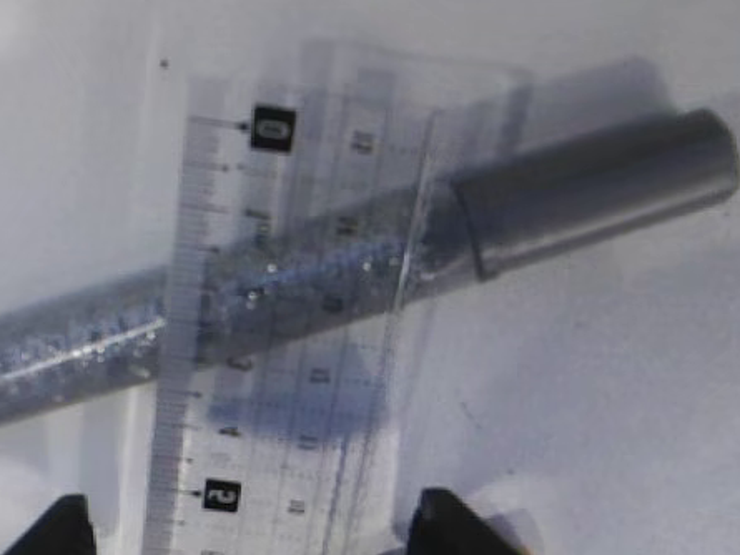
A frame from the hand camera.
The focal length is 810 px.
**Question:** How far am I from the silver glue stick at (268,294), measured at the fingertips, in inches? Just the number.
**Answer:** 1.4

